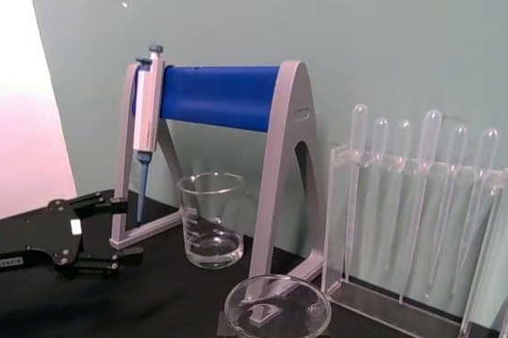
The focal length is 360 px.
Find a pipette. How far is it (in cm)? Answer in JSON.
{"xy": [457, 144], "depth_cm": 31.2}
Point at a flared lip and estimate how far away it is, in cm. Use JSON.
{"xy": [235, 177], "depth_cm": 52.4}
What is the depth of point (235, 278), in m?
0.488
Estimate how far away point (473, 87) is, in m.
0.333
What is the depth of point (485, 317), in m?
0.391
